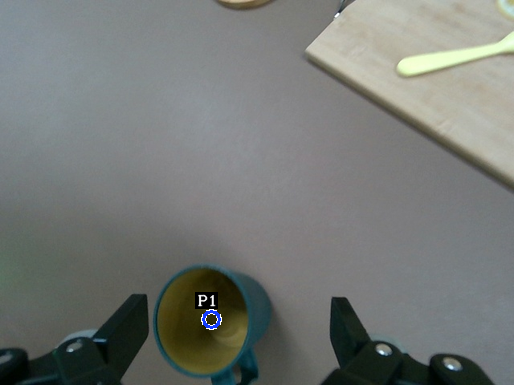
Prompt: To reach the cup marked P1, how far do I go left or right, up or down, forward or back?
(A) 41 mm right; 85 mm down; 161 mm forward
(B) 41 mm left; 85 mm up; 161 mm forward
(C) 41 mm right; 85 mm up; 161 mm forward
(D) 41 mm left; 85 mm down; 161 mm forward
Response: (D)

